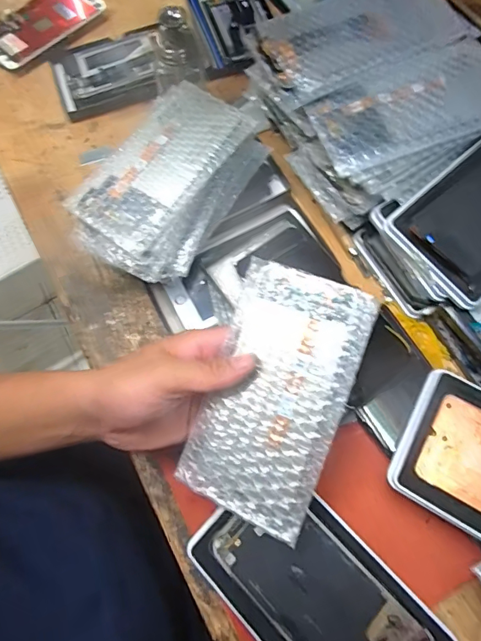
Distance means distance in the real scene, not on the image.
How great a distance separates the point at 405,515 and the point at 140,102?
500mm

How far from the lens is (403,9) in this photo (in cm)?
37.3

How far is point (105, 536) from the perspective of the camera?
1.256ft

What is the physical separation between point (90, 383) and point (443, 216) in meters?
0.33

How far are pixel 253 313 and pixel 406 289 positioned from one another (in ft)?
0.60

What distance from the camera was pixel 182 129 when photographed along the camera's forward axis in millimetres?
384

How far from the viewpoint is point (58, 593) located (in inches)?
12.00

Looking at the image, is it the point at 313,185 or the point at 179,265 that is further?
the point at 313,185

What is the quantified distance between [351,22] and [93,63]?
1.022ft

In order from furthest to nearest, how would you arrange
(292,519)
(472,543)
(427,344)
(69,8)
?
1. (69,8)
2. (427,344)
3. (472,543)
4. (292,519)

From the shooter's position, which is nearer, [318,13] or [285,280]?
[285,280]

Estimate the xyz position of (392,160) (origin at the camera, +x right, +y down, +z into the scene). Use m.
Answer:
(0.128, -0.137, 0.362)

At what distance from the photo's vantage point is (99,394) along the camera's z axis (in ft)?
0.99

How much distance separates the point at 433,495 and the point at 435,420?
0.05 meters

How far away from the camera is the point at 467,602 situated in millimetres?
356

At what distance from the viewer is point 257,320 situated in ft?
1.03

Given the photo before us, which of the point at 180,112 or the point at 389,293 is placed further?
the point at 389,293

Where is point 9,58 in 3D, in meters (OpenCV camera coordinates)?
(-0.292, -0.332, 0.513)

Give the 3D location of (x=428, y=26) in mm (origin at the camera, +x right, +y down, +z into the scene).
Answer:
(170, -266, 373)

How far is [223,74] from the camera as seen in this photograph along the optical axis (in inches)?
20.07

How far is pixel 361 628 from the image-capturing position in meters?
0.34

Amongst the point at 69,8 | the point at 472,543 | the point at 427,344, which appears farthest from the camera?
the point at 69,8

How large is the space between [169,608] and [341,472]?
21.9 centimetres
